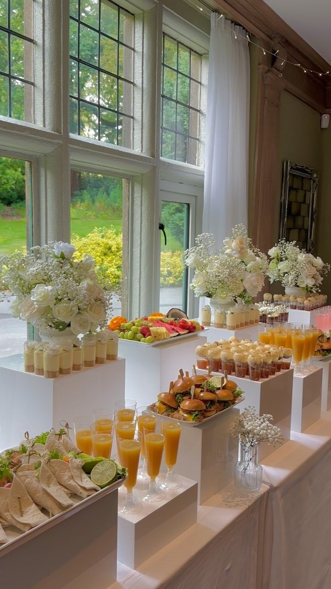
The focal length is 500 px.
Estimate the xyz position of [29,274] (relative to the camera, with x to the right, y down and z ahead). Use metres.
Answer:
(-0.53, -0.08, 1.95)

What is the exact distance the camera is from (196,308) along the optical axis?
14.8 ft

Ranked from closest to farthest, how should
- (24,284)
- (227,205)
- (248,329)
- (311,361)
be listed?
(24,284) < (311,361) < (248,329) < (227,205)

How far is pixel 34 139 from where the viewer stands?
2801mm

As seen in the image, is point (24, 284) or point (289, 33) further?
point (289, 33)

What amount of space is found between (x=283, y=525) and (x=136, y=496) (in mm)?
718

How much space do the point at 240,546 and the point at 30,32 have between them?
2832 millimetres

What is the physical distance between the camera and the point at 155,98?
365 cm

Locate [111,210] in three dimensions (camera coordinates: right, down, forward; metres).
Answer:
(-0.39, -0.61, 3.66)

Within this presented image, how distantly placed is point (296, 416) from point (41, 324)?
115 cm

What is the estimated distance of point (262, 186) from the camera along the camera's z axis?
483 cm

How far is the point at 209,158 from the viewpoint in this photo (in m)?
4.16

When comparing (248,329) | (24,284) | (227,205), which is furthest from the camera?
(227,205)

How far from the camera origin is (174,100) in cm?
404

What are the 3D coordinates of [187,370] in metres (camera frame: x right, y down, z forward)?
(0.12, 0.40, 2.67)

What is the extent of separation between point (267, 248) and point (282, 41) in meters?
1.97

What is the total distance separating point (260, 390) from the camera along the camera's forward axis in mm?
1897

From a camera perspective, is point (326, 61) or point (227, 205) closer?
point (227, 205)

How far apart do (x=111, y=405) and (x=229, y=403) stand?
598 mm

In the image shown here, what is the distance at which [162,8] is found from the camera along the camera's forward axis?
3.61 metres

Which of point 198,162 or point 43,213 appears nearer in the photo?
point 43,213

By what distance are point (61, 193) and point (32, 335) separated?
2.90ft

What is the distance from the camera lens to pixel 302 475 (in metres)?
1.89
